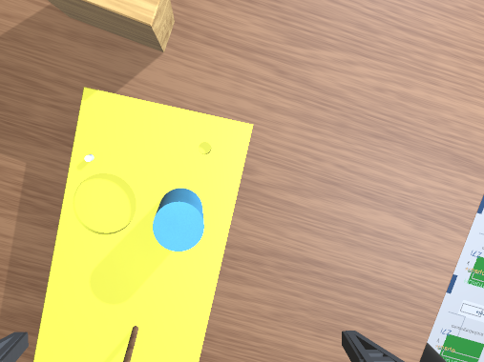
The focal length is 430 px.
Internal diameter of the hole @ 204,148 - 0.3 in
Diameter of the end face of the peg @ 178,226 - 1.2 in
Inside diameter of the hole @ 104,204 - 1.7 in
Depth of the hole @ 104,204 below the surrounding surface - 0.2 in
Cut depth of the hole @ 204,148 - 0.2 in
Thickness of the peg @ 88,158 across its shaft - 0.2 in
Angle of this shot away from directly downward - 11°
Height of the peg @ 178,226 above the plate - 1.8 in
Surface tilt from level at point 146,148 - 0°
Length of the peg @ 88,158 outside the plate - 0.3 in
